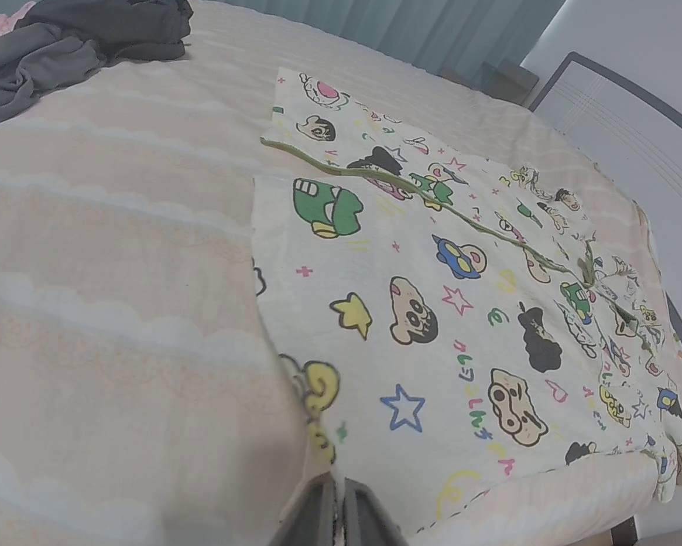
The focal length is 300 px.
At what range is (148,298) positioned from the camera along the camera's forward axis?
4.94 inches

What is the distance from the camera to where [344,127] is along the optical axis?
11.53 inches

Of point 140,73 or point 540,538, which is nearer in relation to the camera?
point 540,538

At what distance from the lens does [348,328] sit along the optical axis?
130mm

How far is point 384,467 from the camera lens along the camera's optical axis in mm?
98

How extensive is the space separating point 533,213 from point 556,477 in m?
0.33

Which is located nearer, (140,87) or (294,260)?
(294,260)

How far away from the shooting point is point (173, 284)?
0.14m

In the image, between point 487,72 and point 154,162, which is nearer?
point 154,162

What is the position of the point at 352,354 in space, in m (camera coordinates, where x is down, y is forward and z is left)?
(0.034, 0.124, -0.005)

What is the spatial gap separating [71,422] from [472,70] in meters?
2.02

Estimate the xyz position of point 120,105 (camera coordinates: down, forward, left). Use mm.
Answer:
(-164, 231, 201)

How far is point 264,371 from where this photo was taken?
12.2 cm

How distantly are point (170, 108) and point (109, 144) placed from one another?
0.08 meters

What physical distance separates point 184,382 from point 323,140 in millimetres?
244

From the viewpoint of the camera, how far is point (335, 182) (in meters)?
0.20

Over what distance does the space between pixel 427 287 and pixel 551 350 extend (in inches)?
4.76

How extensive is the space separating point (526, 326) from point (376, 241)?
138 millimetres

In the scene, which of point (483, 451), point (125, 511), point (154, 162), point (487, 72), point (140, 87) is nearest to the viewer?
point (125, 511)

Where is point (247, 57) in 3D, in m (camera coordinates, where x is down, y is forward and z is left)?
(-0.354, 0.436, 0.147)

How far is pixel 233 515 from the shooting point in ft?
0.28

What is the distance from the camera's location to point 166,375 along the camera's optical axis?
0.11m

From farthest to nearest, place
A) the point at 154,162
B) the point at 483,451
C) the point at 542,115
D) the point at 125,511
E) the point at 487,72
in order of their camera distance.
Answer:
the point at 487,72 → the point at 542,115 → the point at 154,162 → the point at 483,451 → the point at 125,511
